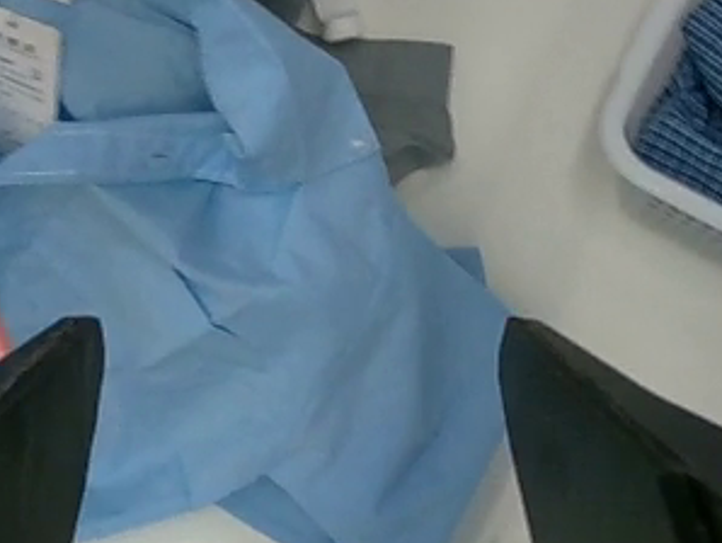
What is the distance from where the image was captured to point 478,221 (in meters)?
0.618

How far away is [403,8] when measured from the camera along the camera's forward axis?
66.5 centimetres

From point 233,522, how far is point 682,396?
0.277 meters

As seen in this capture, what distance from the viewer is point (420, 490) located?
52.5 centimetres

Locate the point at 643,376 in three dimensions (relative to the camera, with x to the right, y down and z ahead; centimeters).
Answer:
(17.0, 6.3, 59.4)

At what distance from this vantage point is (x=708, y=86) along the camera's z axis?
0.577m

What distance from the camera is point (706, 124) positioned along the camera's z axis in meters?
0.562

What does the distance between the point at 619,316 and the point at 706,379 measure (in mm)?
63

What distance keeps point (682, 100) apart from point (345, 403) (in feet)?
0.870

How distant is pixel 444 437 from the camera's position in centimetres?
53.0

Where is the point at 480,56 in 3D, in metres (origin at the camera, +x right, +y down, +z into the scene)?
(0.083, -0.150, 0.657)

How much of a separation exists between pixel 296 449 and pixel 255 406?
3.2cm

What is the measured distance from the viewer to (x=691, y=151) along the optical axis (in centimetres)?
55.0

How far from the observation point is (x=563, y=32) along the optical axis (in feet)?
2.189

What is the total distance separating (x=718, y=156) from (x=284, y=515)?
0.314m

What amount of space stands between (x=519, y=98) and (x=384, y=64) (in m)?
0.095

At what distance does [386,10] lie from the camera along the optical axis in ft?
2.176

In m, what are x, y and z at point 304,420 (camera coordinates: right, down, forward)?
(-0.029, 0.074, 0.485)
